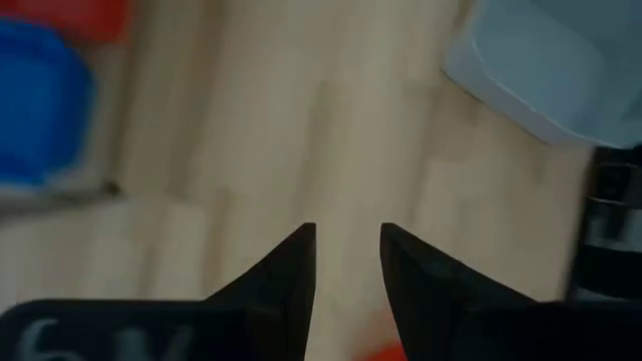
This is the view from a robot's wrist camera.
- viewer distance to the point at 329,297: 363 millimetres
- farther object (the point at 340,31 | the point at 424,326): The point at 340,31
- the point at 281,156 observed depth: 352 millimetres
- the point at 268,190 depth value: 352 millimetres
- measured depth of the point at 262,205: 352 millimetres
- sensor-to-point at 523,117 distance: 352 millimetres
